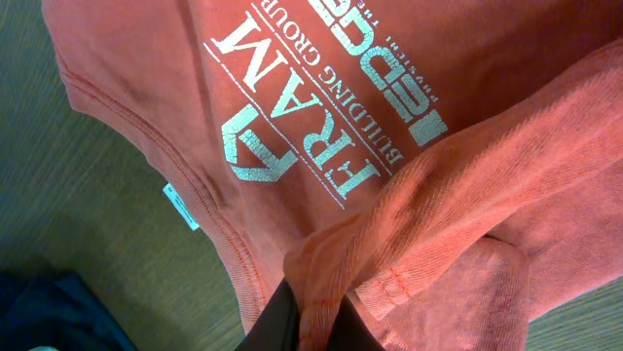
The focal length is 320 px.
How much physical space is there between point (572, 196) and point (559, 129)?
36 mm

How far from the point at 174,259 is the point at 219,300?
4.2 centimetres

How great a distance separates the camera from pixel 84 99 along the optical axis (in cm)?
19.5

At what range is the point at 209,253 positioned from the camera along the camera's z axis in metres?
0.206

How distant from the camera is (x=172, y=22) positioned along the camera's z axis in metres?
0.163

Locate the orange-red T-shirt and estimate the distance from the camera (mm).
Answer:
(128, 67), 180 mm

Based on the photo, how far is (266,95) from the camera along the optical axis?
0.152 metres

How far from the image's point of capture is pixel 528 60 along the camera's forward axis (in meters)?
0.121

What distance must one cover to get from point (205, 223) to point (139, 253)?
73 mm

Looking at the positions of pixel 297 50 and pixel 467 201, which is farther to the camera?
pixel 297 50

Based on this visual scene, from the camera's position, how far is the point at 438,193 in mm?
110

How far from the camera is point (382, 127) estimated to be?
0.472 ft

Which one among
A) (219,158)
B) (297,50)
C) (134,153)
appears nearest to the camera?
(297,50)

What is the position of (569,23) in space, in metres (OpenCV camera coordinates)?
(0.093, -0.055, 0.114)

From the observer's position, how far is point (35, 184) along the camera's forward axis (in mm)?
243

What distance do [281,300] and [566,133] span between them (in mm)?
111

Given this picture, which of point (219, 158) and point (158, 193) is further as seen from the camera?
point (158, 193)

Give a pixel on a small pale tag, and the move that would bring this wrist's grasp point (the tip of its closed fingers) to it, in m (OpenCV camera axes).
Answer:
(180, 207), offset (-0.084, -0.014, 0.107)

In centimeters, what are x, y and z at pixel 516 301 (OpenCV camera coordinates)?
(9.2, 5.7, 14.1)
